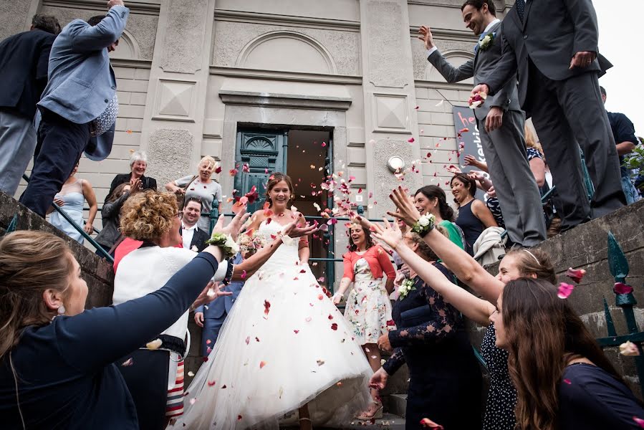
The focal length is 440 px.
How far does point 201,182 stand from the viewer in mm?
5793

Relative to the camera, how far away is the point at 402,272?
3408 millimetres

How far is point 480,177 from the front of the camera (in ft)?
15.2

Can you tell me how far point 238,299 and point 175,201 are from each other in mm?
1628

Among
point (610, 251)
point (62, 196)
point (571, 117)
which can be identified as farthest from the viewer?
point (62, 196)

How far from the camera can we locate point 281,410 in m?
2.85

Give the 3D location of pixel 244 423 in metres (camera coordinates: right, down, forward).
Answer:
(-0.51, 1.37, 2.93)

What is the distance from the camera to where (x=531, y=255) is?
214 centimetres

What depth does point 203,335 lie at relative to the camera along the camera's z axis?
4.30m

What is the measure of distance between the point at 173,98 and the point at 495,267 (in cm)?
660

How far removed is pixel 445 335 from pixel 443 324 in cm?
6

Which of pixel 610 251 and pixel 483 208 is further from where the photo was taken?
pixel 483 208

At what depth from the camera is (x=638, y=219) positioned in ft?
6.98

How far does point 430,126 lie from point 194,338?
6311 mm

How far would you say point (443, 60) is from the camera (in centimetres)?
464

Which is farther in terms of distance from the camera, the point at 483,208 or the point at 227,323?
the point at 483,208

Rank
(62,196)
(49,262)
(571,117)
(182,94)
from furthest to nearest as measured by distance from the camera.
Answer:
1. (182,94)
2. (62,196)
3. (571,117)
4. (49,262)

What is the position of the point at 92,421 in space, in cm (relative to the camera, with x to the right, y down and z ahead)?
(-67, 60, 129)

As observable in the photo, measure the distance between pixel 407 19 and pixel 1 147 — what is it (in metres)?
8.28

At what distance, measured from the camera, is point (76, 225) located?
3.17 m

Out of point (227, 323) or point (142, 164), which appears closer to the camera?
point (227, 323)

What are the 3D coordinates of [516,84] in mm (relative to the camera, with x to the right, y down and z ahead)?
(1807, -1210, 4133)

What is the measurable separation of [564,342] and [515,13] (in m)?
3.10
